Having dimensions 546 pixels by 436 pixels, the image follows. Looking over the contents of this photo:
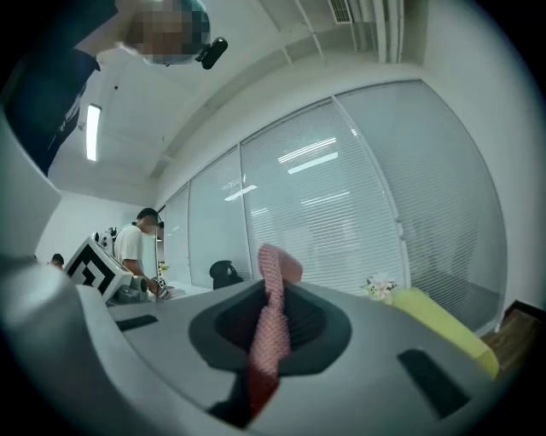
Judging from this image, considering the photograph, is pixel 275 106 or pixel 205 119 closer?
pixel 275 106

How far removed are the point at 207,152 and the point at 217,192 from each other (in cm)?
72.0

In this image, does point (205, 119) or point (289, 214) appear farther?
point (205, 119)

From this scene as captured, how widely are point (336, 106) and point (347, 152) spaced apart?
1.663 ft

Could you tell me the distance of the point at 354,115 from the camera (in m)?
0.75

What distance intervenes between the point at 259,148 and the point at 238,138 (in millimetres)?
366

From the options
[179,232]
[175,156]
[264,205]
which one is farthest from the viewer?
[175,156]

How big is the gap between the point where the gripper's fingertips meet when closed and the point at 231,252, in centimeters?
111.6

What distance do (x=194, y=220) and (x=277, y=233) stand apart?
1191 millimetres

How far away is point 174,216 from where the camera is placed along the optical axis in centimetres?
186.4

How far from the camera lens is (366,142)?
0.70 metres

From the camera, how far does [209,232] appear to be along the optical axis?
4.318ft

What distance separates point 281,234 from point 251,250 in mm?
307

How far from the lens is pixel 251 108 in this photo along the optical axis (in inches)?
50.79

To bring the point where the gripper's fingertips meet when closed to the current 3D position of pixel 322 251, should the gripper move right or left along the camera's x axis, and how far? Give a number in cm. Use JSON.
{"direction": "right", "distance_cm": 32.9}

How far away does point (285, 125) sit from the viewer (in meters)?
1.06

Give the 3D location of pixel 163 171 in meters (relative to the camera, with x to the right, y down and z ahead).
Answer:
(-2.817, -1.138, 2.632)

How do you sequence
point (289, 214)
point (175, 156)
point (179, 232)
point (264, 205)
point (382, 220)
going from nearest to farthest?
point (382, 220) → point (289, 214) → point (264, 205) → point (179, 232) → point (175, 156)

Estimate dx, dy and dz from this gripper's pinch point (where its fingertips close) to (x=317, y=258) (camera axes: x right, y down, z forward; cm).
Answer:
(29.9, 22.6, 68.1)

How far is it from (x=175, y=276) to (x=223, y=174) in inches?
69.86

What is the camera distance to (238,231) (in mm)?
1115

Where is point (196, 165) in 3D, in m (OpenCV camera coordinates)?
(-1.130, -0.745, 1.680)

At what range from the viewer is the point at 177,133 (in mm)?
1788

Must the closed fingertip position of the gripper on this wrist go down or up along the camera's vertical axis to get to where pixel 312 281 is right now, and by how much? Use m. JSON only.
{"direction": "down", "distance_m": 0.385}

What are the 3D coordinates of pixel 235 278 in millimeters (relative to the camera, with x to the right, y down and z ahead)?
(-281, 477, 904)

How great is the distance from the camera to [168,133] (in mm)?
1708

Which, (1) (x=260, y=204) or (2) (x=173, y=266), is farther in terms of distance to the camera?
(2) (x=173, y=266)
